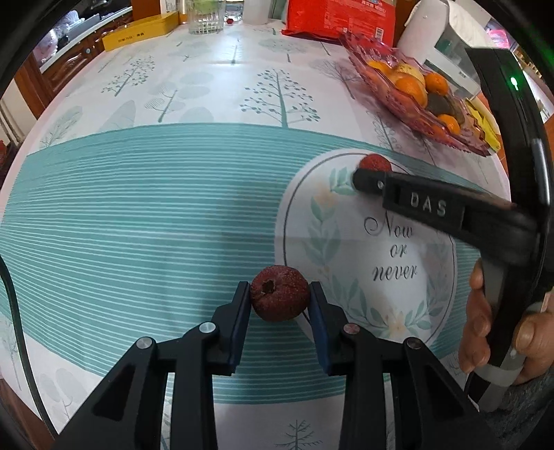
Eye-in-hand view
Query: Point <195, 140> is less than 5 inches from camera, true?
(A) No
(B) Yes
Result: A
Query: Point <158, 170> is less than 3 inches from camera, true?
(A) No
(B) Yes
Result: A
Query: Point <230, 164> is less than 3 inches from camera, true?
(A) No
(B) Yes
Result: A
